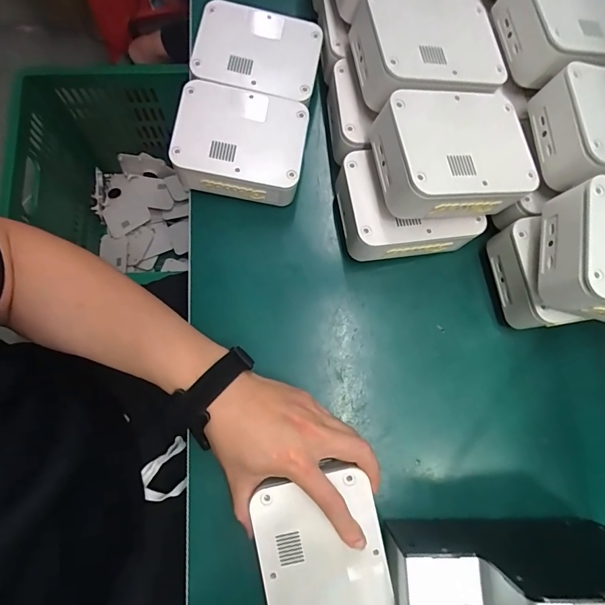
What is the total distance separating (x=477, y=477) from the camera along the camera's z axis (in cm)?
36.8

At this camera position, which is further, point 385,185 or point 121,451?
point 121,451

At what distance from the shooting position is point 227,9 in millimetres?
414

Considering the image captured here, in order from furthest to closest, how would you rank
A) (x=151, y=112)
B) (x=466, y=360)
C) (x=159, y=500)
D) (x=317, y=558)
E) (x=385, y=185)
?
(x=151, y=112) → (x=159, y=500) → (x=466, y=360) → (x=385, y=185) → (x=317, y=558)

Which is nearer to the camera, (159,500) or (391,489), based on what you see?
(391,489)

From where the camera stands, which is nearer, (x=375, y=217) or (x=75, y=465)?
(x=375, y=217)

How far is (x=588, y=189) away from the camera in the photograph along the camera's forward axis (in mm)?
303

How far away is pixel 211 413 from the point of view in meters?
0.303

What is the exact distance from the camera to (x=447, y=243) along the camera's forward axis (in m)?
0.386

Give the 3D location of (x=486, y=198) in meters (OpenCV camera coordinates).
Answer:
(0.154, -0.087, 0.336)

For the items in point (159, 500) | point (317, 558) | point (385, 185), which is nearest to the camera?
point (317, 558)

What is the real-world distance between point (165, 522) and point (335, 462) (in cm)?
24.1

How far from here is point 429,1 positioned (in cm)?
37.1

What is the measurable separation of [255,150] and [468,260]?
0.806ft

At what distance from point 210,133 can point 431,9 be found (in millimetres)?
233

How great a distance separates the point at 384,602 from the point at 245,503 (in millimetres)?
133

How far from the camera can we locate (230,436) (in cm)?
30.3

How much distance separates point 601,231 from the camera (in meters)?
0.297

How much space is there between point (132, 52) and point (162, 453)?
932 mm

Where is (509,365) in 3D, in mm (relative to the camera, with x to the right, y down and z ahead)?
(202, 62, 390)

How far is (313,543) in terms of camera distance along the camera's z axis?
31.0cm

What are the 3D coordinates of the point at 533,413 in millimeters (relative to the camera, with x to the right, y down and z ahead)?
(220, 107, 382)

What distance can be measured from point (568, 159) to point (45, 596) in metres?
0.622
